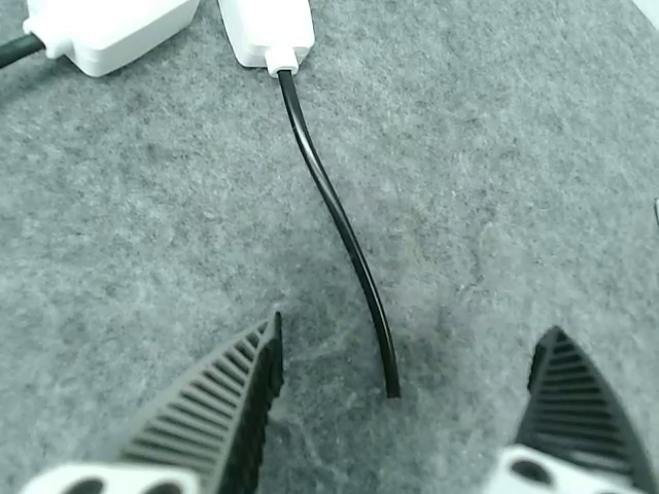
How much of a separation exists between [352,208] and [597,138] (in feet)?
0.56

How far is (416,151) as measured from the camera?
0.21m

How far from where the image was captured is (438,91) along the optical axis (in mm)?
223

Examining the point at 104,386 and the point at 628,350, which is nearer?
the point at 104,386

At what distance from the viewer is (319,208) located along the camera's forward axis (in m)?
0.18

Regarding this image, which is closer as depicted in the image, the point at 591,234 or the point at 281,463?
the point at 281,463

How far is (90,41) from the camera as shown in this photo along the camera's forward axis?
14.2cm

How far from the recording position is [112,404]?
0.471ft

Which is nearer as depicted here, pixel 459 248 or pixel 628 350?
pixel 459 248

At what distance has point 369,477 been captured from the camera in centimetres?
17.4

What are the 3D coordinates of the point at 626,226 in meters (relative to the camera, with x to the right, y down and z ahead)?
(0.168, -0.012, 0.262)

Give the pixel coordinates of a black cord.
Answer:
(340, 227)

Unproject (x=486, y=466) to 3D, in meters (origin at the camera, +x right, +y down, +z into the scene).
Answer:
(0.067, 0.092, 0.197)

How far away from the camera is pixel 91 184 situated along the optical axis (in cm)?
15.1

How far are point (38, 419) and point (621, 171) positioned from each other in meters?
0.30

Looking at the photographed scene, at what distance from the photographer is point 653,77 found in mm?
305

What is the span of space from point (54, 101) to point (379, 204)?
12.3cm

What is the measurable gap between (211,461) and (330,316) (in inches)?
3.95
